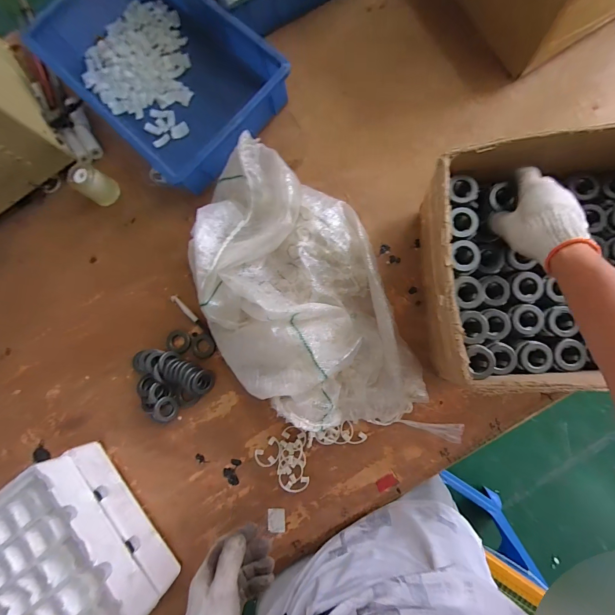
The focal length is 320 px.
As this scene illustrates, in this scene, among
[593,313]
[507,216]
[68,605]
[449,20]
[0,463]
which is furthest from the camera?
[0,463]

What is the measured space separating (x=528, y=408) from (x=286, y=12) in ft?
2.807

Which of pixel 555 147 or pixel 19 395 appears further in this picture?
pixel 19 395

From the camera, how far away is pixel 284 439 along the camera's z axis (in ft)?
1.867

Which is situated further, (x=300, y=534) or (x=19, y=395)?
(x=19, y=395)

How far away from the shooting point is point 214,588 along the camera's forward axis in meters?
0.359

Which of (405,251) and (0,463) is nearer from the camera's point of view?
(405,251)

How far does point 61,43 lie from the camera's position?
68.9 cm

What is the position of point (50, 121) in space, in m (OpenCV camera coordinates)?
(-0.472, -0.342, 0.664)

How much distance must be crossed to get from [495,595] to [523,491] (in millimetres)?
1104

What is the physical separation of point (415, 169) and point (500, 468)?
1148 mm

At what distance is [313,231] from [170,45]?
1.647 feet

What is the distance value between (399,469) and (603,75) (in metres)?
0.793

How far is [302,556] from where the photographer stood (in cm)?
54.2

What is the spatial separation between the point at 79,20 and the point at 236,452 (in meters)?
0.885

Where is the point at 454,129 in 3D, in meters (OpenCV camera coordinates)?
(0.269, -0.320, 0.585)

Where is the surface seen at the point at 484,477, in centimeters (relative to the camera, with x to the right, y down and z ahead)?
(67.2, 64.4, 113.3)

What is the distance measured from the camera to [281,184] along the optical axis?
0.549 meters

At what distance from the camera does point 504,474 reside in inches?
44.47

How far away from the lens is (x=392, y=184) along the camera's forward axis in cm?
61.1

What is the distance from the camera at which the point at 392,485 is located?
0.532m

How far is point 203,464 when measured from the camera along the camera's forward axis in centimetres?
60.2

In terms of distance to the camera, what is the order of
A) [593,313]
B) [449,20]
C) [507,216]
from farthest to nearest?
[449,20], [507,216], [593,313]
